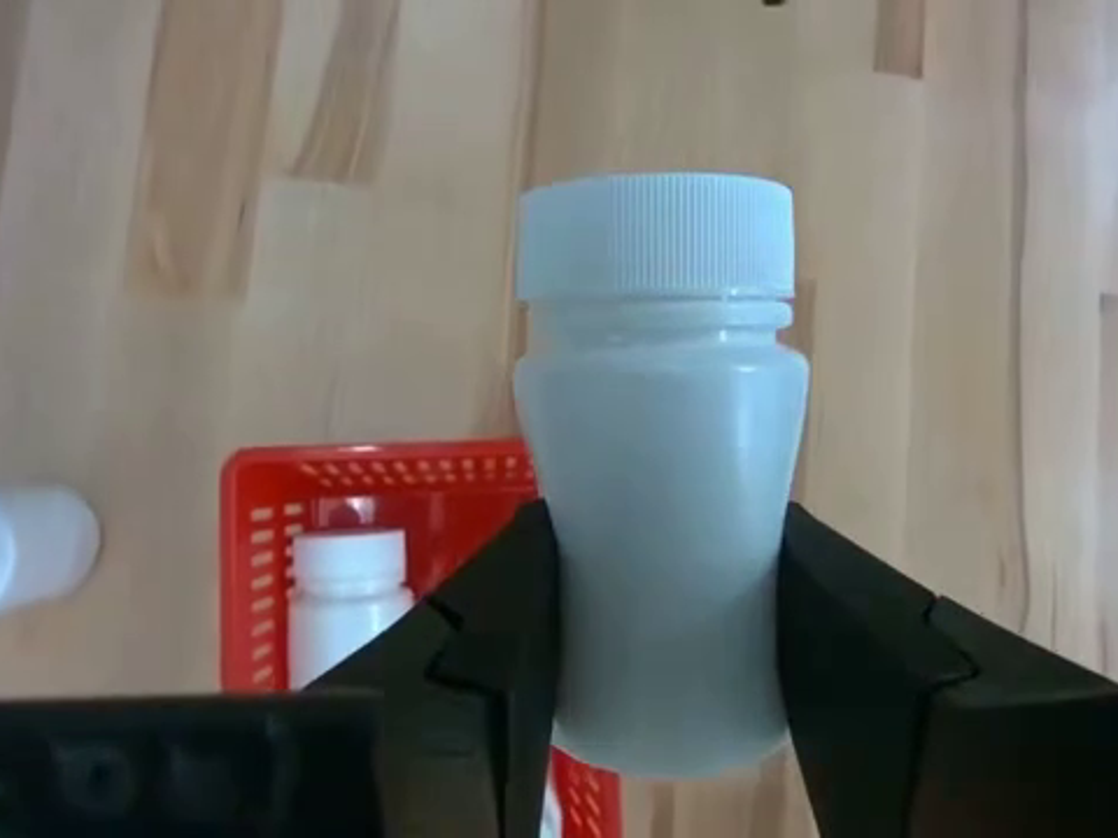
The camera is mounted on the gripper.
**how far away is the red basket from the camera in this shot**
Around 0.273 meters.

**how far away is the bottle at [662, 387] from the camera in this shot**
Around 0.085 meters.

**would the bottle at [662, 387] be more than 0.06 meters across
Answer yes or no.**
no

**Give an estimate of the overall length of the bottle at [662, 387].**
0.070 meters end to end.

